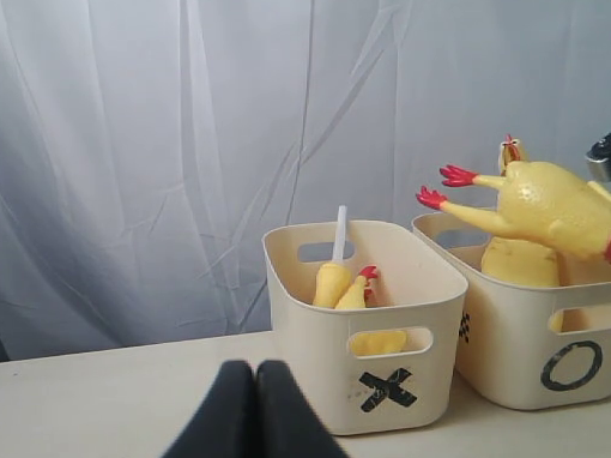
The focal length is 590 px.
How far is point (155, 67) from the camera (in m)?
0.790
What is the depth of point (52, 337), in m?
1.049
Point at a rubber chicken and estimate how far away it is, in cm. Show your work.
Position in the image: (551, 208)
Opposite edges: (522, 239), (543, 162)
Size in pixels = sqrt((543 - 522)**2 + (239 - 162)**2) = 80 px
Physical size ~ 7.6 cm
Depth = focal length * physical size / size in pixels = 590 * 7.6 / 80 = 56.0 cm
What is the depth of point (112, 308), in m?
0.978
